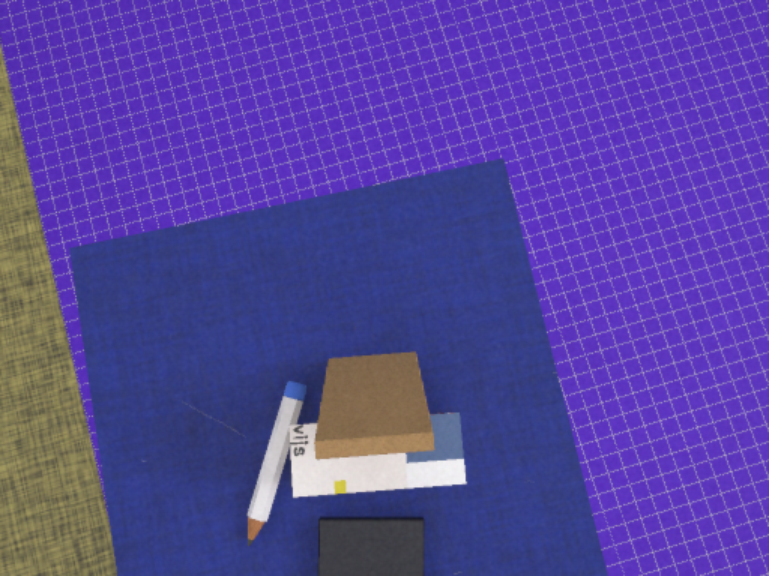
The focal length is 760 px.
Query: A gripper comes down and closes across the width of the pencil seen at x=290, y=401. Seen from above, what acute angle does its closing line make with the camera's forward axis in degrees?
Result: 74
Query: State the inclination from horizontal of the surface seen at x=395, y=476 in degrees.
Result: 0
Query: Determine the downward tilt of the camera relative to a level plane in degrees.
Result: 80
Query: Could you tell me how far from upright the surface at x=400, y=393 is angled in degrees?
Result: 22
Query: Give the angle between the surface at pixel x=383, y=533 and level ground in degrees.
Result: 0
